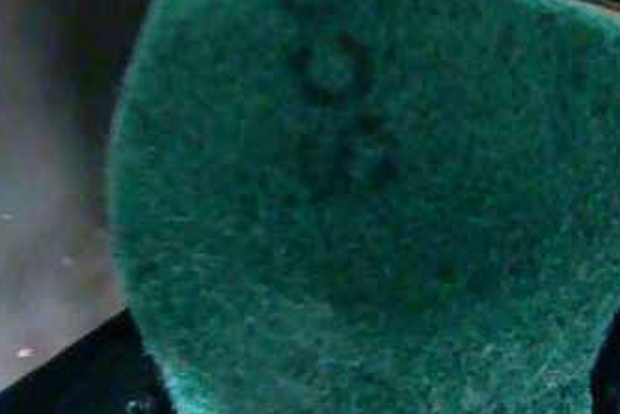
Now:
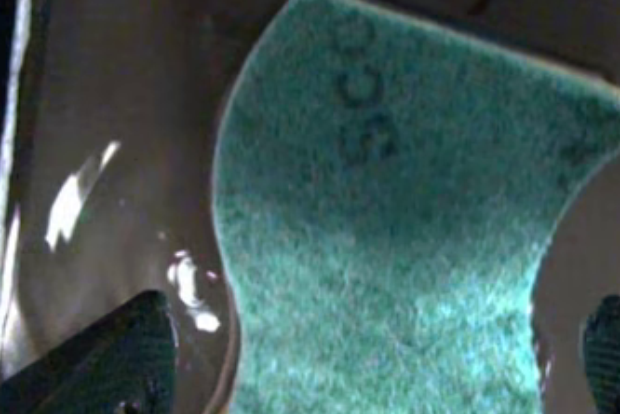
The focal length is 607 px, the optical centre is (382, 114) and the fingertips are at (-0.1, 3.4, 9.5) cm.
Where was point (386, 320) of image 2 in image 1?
out of view
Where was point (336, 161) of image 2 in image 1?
[297, 191]
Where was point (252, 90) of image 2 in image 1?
[154, 76]
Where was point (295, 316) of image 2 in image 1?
[248, 408]
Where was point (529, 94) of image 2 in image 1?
[616, 74]
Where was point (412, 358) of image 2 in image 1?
out of view
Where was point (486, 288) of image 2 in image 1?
[535, 361]
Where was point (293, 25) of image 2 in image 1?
out of view
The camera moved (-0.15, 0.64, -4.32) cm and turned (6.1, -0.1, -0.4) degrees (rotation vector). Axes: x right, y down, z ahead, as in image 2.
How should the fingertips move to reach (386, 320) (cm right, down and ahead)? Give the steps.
Match in image 1: out of view, so can't triangulate
Depth ≈ 11.3 cm
Right of the camera = (x - centre x) * depth / focal length = (386 - 382) * 11.3 / 607 = 0.1 cm
Down from the camera = (y - centre y) * depth / focal length = (320 - 114) * 11.3 / 607 = 3.8 cm
Offset = (right, down, depth) - fingertips = (0.1, 3.8, 11.3) - (-0.1, 3.4, 9.5) = (0.2, 0.4, 1.8) cm
Between the fingers? maybe
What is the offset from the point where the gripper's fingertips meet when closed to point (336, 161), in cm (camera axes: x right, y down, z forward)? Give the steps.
Match in image 1: (297, 191)
Lens distortion: small
Without the rotation = (297, 191) rotated by (-6.1, 0.1, 0.4) degrees = (296, 257)
Shift in y = 257 - 161 = 96 px
Pixels from centre = 257 - 114 = 143 px
Depth = (focal length * move down - pixels from centre * move ahead) / shift = (607 * 0.64 - 143 * (-4.32)) / 96 = (388.48 - (-617.76)) / 96 = 1006.24 / 96 = 10.5 cm
Right of the camera = (x - centre x) * depth / focal length = (336 - 382) * 10.5 / 607 = -0.8 cm
Down from the camera = (y - centre y) * depth / focal length = (161 - 114) * 10.5 / 607 = 0.8 cm
Offset = (right, down, depth) - fingertips = (-0.8, 0.8, 10.5) - (-0.1, 3.4, 9.5) = (-0.7, -2.6, 1.0) cm
Between the fingers? no
